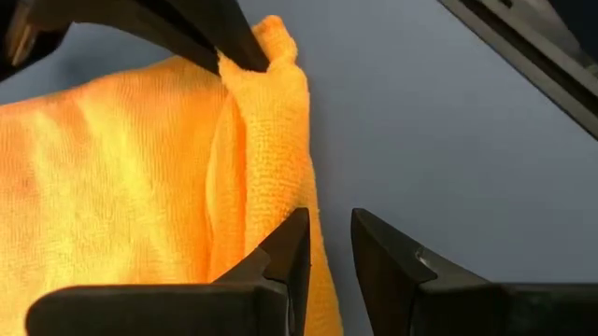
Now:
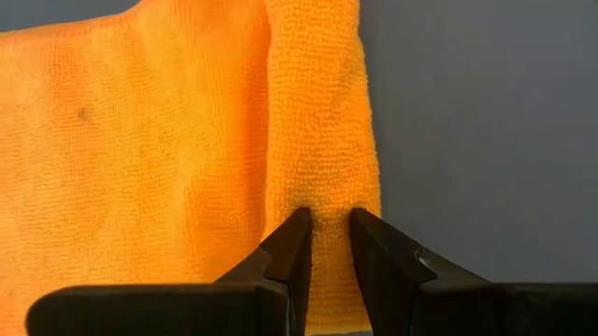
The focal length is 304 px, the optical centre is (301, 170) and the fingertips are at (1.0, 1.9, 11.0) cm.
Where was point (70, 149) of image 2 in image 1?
[12, 217]
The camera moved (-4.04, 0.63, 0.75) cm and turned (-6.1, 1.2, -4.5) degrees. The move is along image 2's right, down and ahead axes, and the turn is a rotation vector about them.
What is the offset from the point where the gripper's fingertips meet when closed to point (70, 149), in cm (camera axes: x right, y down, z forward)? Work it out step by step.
Same point in image 1: (12, 217)
Lens distortion: small
Without the rotation = (12, 217) rotated by (6.1, -1.2, 4.5) degrees = (0, 162)
Shift in x = 0 - 70 = -70 px
Pixels from centre = 0 - 301 = -301 px
Depth = (focal length × move right - pixels from centre × move ahead) / shift = (304 × (-4.04) - (-301) × 0.75) / (-70) = (-1228.16 - (-225.75)) / (-70) = -1002.41 / (-70) = 14.3 cm
Right of the camera = (x - centre x) × depth / focal length = (70 - 301) × 14.3 / 304 = -10.9 cm
Down from the camera = (y - centre y) × depth / focal length = (149 - 170) × 14.3 / 304 = -1.0 cm
From the fingertips = (right, down, depth) - fingertips = (-10.9, -1.0, 14.3) - (1.0, 1.9, 11.0) = (-11.9, -2.9, 3.3) cm
Would the fingertips close on that exact spot? no
